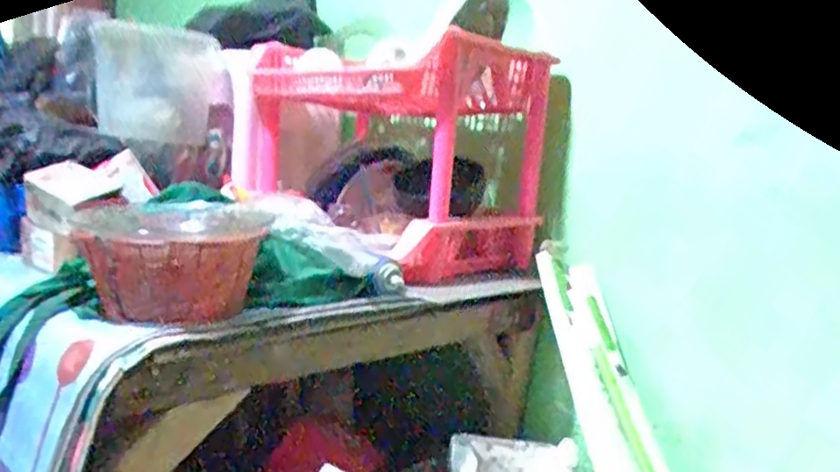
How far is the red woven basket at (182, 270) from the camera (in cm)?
76.3
